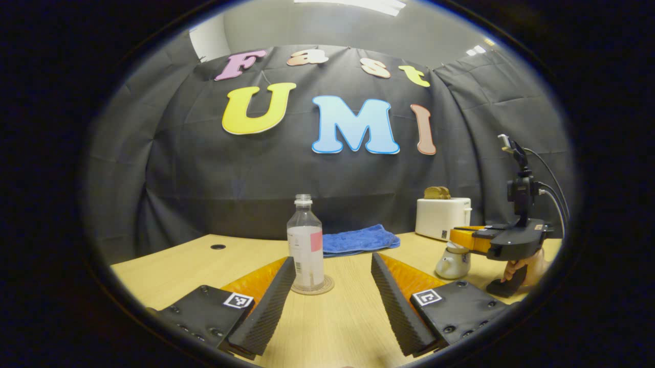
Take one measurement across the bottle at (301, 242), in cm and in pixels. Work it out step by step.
Physical span ≈ 5.9 cm
Edges: (288, 243), (322, 241)
Apparent span = √((322 - 288)² + (243 - 241)²) = 34 px
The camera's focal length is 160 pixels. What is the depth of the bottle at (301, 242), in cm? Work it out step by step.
Distance = focal length × physical span / apparent span = 160 × 5.9 / 34 = 27.8 cm
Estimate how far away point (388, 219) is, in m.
0.647
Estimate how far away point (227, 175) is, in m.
0.575
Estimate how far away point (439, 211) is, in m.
0.489
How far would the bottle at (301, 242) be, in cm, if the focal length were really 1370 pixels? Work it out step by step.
Distance = focal length × physical span / apparent span = 1370 × 5.9 / 34 = 237.7 cm
